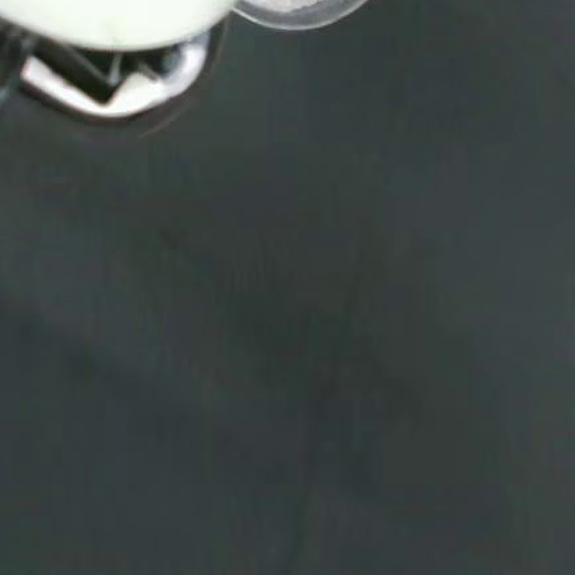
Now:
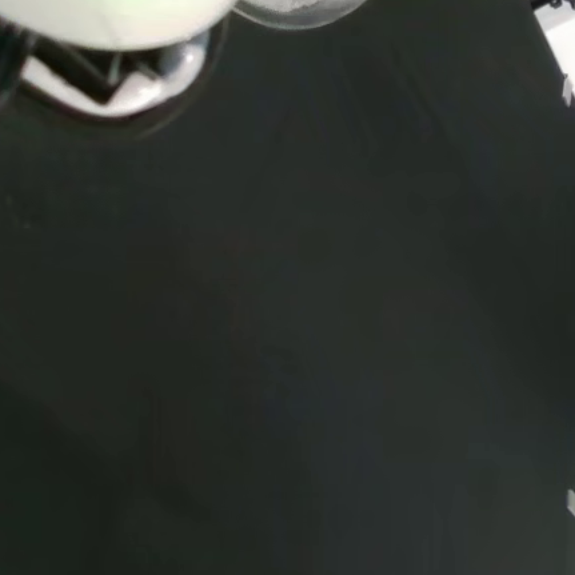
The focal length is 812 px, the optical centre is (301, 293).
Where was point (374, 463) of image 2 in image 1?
[550, 424]
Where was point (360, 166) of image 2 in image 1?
[478, 133]
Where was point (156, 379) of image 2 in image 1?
[318, 376]
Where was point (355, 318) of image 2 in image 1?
[501, 284]
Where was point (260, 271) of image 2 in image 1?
[397, 256]
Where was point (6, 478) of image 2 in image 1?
[202, 486]
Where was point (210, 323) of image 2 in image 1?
[358, 315]
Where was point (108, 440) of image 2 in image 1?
[286, 439]
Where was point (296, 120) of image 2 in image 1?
[404, 104]
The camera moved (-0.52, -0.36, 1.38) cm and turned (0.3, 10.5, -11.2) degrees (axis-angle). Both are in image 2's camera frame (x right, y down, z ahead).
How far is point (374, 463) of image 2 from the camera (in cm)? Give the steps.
In image 1: (550, 424)
Lens distortion: small
Without the rotation = (550, 424) rotated by (-0.3, -10.5, 11.2) degrees = (366, 454)
Disparity in y = 454 - 463 = -9 px, too small to triangulate
Estimated depth ≈ 51.2 cm
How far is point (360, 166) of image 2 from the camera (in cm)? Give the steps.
In image 1: (478, 133)
Lens distortion: small
Without the rotation = (478, 133) rotated by (-0.3, -10.5, 11.2) degrees = (354, 164)
Disparity in x = 354 - 360 = -6 px, too small to triangulate
Estimated depth ≈ 57.2 cm
